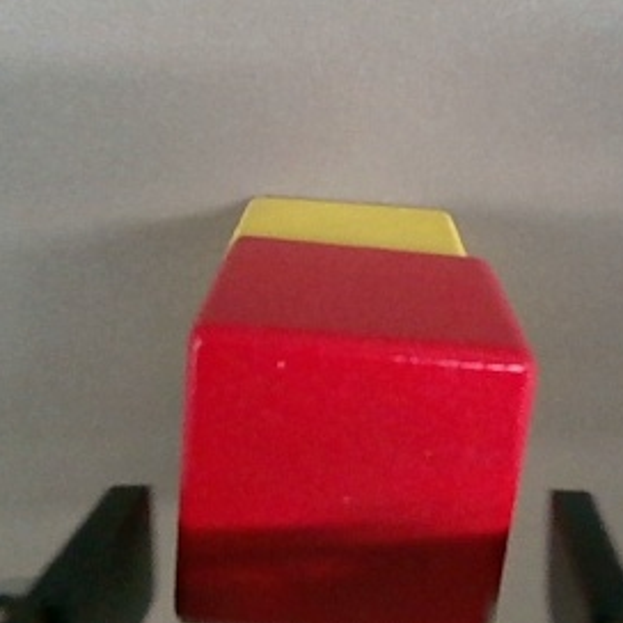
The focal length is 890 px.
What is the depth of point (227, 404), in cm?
13.0
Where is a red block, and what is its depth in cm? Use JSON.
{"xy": [360, 376], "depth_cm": 13.0}
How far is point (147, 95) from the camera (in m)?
0.214
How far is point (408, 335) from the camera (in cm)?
13.3
